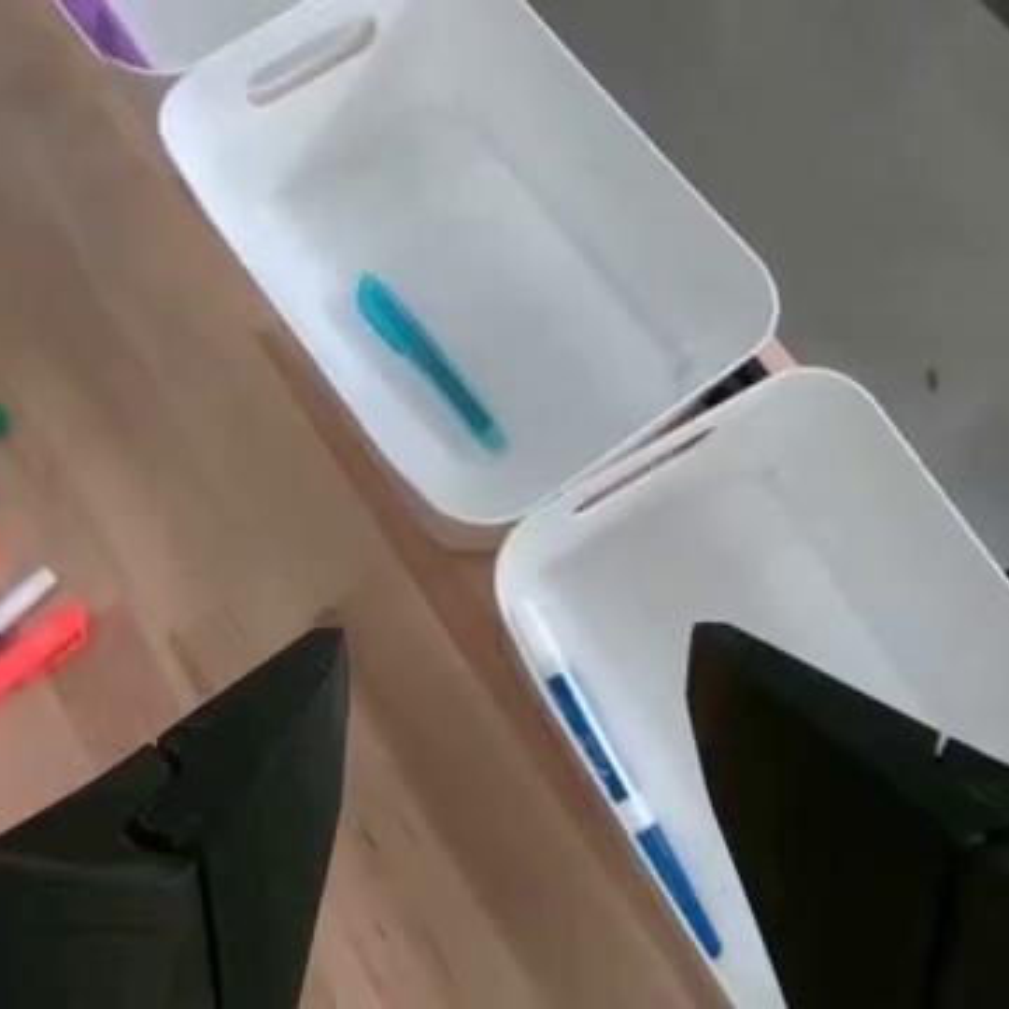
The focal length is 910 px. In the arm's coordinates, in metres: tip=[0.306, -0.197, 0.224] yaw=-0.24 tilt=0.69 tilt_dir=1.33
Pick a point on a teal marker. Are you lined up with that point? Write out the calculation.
Teal marker: at (427, 357)
Spot straight below the gripper: (471, 768)
Error right in the picture: about -0.017 m
Error up in the picture: about 0.158 m
Picture right, in the arm's axes = (cos(yaw), sin(yaw)) = (cos(-0.24), sin(-0.24)) = (0.971, -0.238)
Picture up, in the arm's axes = (-sin(yaw), cos(yaw)) = (0.238, 0.971)
Move = error right * picture right + error up * picture up = -0.017 * (0.971, -0.238) + 0.158 * (0.238, 0.971) = (0.021, 0.157) m
Target = tip + move = (0.306, -0.197) + (0.021, 0.157) = (0.327, -0.040) m
Length of the move = sqrt(0.021^2 + 0.157^2) = 0.158 m
Lined up (within 0.02 m)? 0.158 >= 0.02, so no
